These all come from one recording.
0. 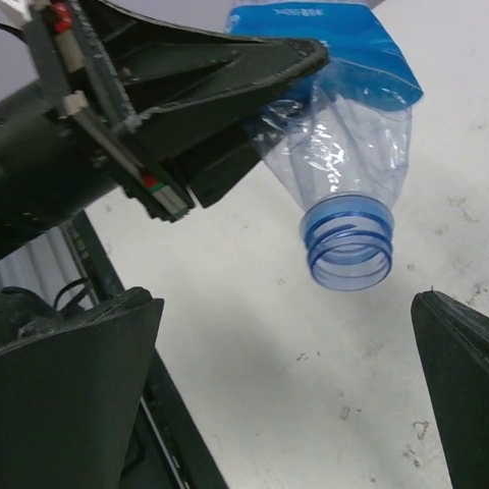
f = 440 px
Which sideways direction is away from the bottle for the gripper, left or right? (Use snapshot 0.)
left

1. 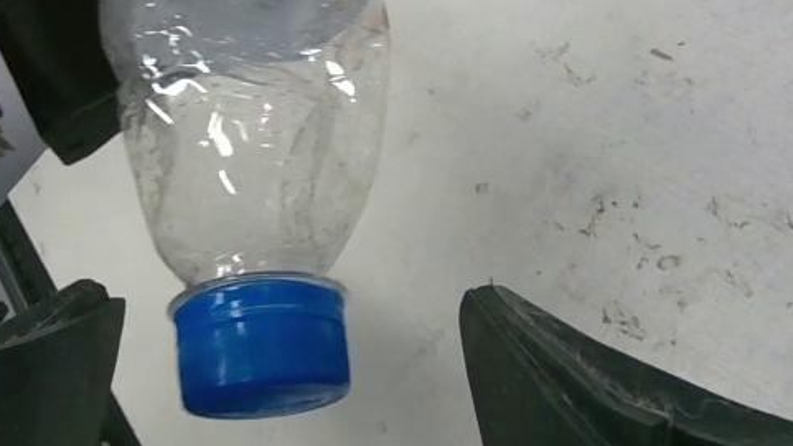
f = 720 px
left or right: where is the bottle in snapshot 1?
left

